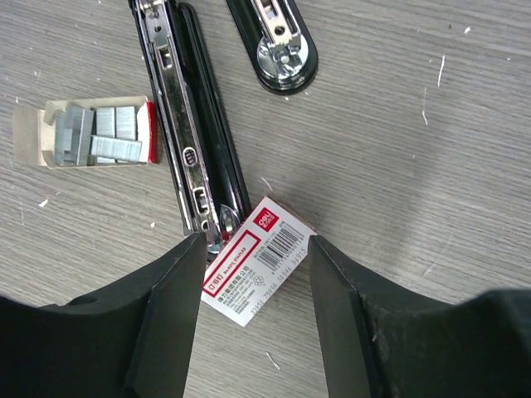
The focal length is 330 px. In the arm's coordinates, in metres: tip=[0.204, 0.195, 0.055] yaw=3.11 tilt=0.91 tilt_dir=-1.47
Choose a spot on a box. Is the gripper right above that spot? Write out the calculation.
Box: at (268, 246)
Going straight down, the gripper lands at: (263, 238)
Gap right in the picture ≈ 0.002 m
Gap up in the picture ≈ -0.005 m
Picture right, in the arm's axes = (cos(yaw), sin(yaw)) = (cos(3.11), sin(3.11)) = (-1.000, 0.032)
Picture up, in the arm's axes = (-sin(yaw), cos(yaw)) = (-0.032, -1.000)
Move = gap right × picture right + gap up × picture up = 0.002 × (-1.000, 0.032) + (-0.005) × (-0.032, -1.000) = (-0.002, 0.005) m
Goal = tip + move = (0.204, 0.195) + (-0.002, 0.005) = (0.202, 0.200) m
Distance to move = √((-0.002)² + 0.005²) = 0.005 m
Lined up (within 0.02 m)? 0.005 < 0.02, so yes
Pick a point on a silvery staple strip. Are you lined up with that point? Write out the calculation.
Silvery staple strip: at (120, 149)
Going straight down, the gripper lands at: (263, 238)
Gap right in the picture ≈ -0.090 m
Gap up in the picture ≈ 0.050 m
Picture right, in the arm's axes = (cos(yaw), sin(yaw)) = (cos(3.11), sin(3.11)) = (-1.000, 0.032)
Picture up, in the arm's axes = (-sin(yaw), cos(yaw)) = (-0.032, -1.000)
Move = gap right × picture right + gap up × picture up = -0.090 × (-1.000, 0.032) + 0.050 × (-0.032, -1.000) = (0.088, -0.053) m
Goal = tip + move = (0.204, 0.195) + (0.088, -0.053) = (0.292, 0.142) m
Distance to move = √(0.088² + (-0.053)²) = 0.103 m
Lined up (within 0.02 m)? 0.103 ≥ 0.02, so no
